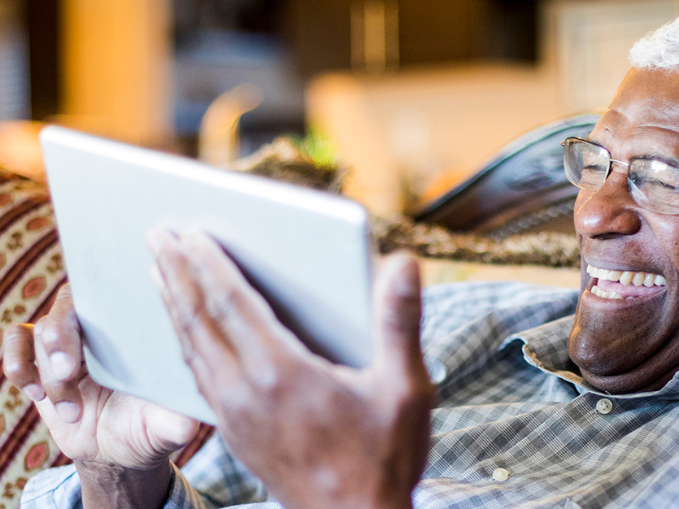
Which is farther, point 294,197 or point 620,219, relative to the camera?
point 620,219

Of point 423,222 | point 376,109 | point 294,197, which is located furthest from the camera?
point 376,109

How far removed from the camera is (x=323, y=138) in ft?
7.30

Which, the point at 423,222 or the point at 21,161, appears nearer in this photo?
the point at 423,222

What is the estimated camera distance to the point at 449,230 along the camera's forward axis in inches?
71.8

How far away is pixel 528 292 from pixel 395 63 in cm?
354

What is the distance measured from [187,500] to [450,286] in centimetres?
47

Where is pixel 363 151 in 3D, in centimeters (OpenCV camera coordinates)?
(12, -52, 507)

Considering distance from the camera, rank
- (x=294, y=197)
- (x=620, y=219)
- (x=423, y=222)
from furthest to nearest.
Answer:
(x=423, y=222)
(x=620, y=219)
(x=294, y=197)

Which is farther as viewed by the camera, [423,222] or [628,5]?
[628,5]

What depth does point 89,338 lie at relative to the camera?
0.82 meters

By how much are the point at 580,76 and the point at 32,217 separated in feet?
11.0

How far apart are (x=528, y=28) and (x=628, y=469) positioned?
368 centimetres

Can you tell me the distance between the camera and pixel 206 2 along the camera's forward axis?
5394mm

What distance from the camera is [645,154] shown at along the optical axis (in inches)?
39.8

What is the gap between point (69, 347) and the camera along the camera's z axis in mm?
825

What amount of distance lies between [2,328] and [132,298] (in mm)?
592

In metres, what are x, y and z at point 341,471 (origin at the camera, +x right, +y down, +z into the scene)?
(0.00, 0.14, 0.62)

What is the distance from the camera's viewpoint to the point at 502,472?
0.97 m

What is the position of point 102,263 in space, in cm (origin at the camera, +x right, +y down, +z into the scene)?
(-18, 1, 75)

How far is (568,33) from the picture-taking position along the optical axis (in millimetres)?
4283

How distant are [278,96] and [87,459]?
449cm

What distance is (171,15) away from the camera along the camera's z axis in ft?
17.9
